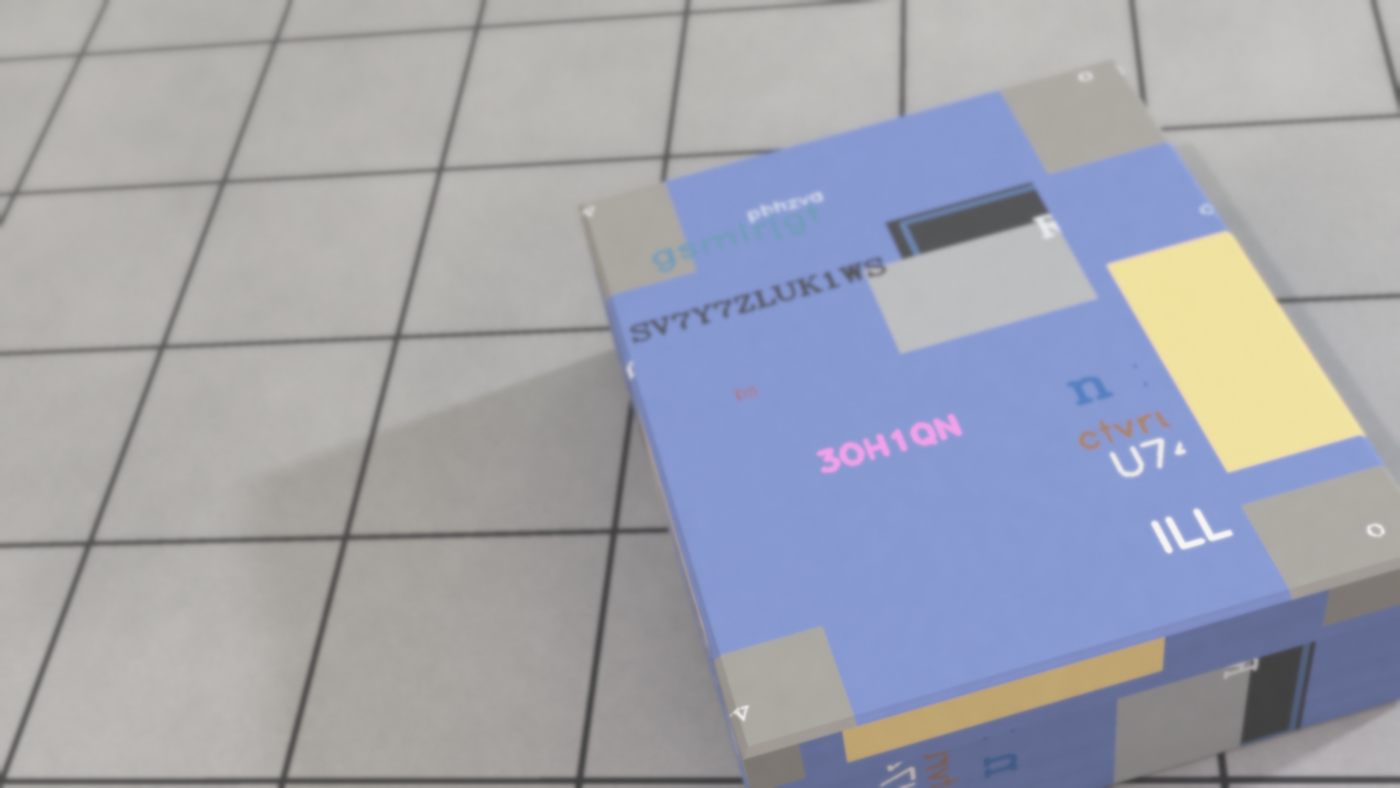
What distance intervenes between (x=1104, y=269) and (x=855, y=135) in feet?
0.132

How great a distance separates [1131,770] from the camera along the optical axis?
20.3 cm

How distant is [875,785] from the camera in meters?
0.192

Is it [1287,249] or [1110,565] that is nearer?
[1110,565]

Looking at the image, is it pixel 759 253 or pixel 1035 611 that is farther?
pixel 759 253

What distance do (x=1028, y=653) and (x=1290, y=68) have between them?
5.24 inches

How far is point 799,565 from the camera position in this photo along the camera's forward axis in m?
0.196

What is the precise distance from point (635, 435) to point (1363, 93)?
120 mm

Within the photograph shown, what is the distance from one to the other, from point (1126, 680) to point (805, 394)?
49 mm

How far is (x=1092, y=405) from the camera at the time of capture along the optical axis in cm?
20.5

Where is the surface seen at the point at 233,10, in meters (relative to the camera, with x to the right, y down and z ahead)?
(-0.083, -0.068, 0.330)

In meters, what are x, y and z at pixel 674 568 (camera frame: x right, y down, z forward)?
(-0.003, 0.022, 0.234)

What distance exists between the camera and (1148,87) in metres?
0.281

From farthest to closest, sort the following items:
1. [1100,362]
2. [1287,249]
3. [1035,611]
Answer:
[1287,249]
[1100,362]
[1035,611]

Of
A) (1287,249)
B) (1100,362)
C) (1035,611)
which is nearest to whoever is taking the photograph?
(1035,611)

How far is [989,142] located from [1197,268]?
0.034 meters

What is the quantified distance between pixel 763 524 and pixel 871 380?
0.077 feet

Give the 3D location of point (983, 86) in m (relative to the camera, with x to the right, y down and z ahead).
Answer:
(0.044, -0.048, 0.287)

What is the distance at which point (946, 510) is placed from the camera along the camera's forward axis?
198 mm

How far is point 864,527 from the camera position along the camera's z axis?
0.198 metres

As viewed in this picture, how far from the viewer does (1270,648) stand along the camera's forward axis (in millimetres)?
191

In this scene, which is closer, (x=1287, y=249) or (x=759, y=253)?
(x=759, y=253)

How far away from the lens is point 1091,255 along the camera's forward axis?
0.723 ft
